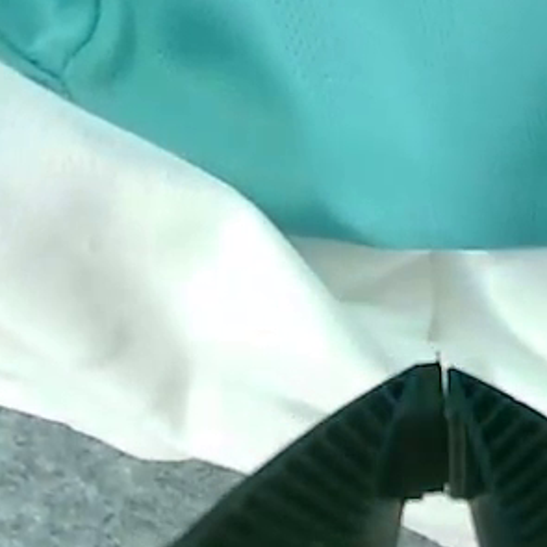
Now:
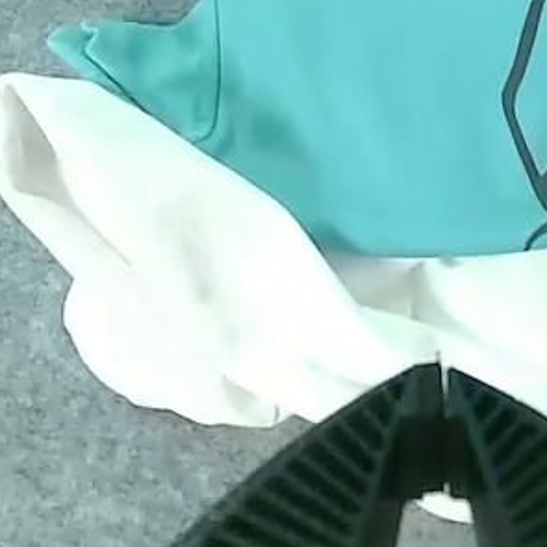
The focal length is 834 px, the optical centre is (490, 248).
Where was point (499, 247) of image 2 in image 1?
out of view
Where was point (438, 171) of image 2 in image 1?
[495, 118]
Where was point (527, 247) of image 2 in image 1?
out of view
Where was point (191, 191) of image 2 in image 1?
[78, 184]
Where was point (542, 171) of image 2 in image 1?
out of view
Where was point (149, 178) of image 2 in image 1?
out of view
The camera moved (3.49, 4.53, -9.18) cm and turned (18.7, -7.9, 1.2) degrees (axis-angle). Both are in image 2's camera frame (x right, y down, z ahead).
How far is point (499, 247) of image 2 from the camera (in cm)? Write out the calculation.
Match in image 1: out of view, so can't triangulate
Depth ~ 23.1 cm
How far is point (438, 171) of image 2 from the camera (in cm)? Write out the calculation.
Match in image 1: (495, 118)
Lens distortion: small
With the camera's turn undone = (495, 118) rotated by (-18.7, 7.9, -1.2) degrees = (612, 392)
Shift in y = 392 - 171 = 221 px
Pixels from centre = 392 - 248 = 144 px
Depth = (focal length * move down - pixels from centre * move ahead) / shift = (834 * 4.53 - 144 * (-9.18)) / 221 = (3778.02 - (-1321.92)) / 221 = 5099.94 / 221 = 23.1 cm
